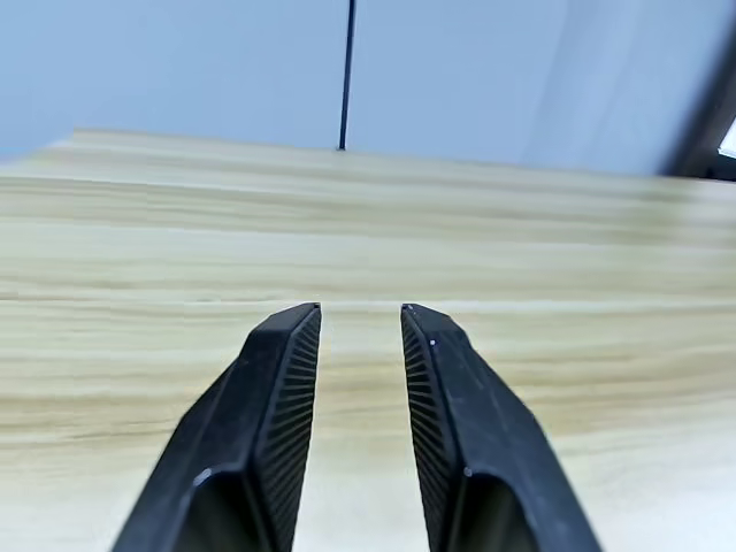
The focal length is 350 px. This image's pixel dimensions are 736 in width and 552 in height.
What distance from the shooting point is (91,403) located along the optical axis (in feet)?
0.633

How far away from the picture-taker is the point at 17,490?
0.154 meters

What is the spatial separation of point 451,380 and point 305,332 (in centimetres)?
3.5

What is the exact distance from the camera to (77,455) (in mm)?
170

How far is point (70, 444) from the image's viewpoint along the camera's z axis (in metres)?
0.173

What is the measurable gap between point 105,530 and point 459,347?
0.177m

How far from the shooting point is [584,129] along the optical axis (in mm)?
855

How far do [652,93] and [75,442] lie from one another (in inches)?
47.26

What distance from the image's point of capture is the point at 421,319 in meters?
0.082

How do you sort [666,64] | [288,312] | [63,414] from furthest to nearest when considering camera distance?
1. [666,64]
2. [63,414]
3. [288,312]

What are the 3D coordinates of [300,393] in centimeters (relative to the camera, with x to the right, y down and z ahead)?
(-1.5, 2.1, 7.3)

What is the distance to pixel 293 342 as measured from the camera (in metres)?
0.073

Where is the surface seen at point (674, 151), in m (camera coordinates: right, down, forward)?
(0.791, -0.376, 0.901)

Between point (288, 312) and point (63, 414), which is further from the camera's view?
point (63, 414)

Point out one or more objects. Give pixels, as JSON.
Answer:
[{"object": "pale wall", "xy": [459, 69]}]

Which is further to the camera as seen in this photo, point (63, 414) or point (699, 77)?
point (699, 77)

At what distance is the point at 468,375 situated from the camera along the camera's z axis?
64mm
